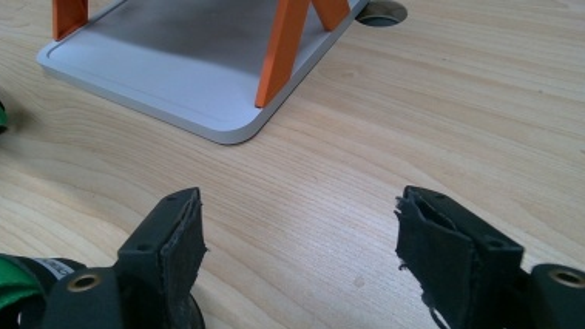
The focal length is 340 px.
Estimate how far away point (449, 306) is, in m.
0.078
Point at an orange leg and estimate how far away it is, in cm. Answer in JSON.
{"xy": [62, 19], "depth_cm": 31.3}
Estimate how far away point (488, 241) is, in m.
0.069
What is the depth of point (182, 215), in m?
0.086
